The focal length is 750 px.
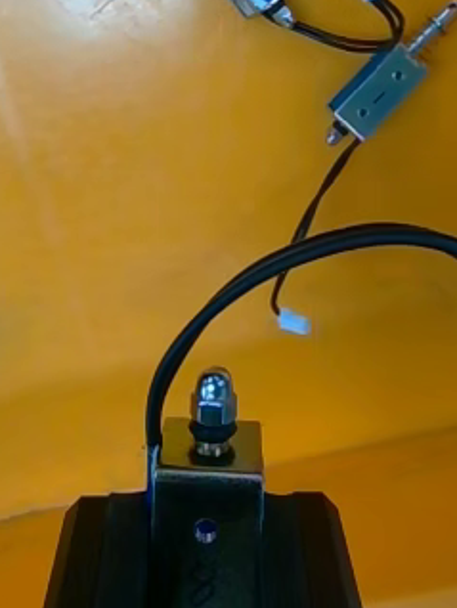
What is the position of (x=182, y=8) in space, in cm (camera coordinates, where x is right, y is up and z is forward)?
(-1.4, 9.3, 22.6)

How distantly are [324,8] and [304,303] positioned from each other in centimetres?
10.3

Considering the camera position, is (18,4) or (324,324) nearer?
(18,4)

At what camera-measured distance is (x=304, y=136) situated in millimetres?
245

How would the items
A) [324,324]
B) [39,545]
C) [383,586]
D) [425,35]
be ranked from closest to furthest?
[425,35], [383,586], [324,324], [39,545]

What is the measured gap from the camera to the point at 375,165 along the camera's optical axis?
0.821 ft

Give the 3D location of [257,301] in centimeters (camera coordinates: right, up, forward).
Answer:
(1.0, 0.2, 27.2)

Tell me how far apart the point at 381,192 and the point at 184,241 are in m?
0.070

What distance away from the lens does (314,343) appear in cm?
28.1

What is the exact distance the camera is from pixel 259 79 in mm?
237

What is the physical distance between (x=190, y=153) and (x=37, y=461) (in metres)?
0.138

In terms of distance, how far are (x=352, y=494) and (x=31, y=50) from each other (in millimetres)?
190

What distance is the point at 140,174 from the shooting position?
25.2 cm

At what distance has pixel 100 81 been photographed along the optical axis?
237 millimetres

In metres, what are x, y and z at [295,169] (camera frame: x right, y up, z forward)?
(0.023, 0.045, 0.250)

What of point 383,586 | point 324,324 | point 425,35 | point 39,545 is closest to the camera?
point 425,35

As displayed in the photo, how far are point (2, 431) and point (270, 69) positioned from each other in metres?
0.171

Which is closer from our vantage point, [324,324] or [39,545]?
[324,324]

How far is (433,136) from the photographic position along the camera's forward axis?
0.805 feet

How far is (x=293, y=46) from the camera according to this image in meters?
0.232

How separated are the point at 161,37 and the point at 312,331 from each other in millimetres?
118

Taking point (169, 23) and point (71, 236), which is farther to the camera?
point (71, 236)

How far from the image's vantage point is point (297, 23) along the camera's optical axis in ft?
0.744
